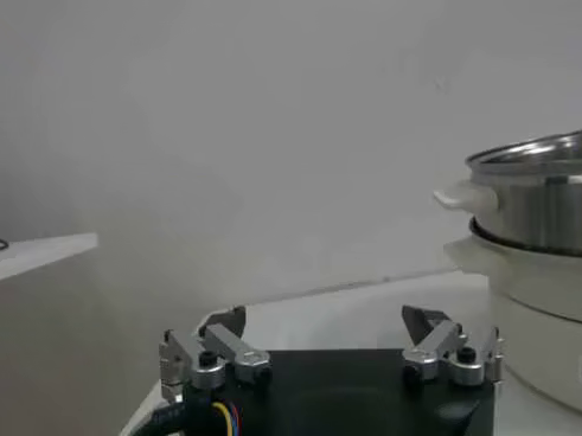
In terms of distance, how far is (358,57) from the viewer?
25.11 inches

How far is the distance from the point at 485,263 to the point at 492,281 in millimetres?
49

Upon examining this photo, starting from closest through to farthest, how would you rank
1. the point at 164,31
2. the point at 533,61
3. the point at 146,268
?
the point at 533,61 → the point at 164,31 → the point at 146,268

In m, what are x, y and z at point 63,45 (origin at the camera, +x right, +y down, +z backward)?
(-0.397, -0.301, -0.691)

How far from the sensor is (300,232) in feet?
2.330

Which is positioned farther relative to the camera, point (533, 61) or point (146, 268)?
point (146, 268)

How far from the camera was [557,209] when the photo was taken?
0.904ft

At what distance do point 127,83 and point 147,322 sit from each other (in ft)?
1.486

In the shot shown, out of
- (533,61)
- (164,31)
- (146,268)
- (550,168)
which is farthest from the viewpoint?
(146,268)

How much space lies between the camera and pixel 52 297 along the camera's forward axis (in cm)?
79.3

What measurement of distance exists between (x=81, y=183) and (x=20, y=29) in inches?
11.02

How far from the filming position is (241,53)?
65.9cm

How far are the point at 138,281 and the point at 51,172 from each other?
0.258 metres

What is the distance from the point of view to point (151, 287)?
0.765 meters

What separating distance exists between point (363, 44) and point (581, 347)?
52.7 centimetres

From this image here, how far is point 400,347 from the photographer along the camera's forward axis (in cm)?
48.2

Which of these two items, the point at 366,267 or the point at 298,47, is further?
the point at 366,267

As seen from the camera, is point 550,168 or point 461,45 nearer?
point 550,168

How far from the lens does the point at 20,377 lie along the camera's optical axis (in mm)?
842

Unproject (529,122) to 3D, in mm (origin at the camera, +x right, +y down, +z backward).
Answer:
(393, -157, -625)

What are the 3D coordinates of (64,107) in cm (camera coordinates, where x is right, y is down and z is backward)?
(-40.7, -19.9, -71.2)

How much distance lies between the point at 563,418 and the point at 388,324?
10.02 inches

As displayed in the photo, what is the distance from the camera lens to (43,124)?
28.44 inches
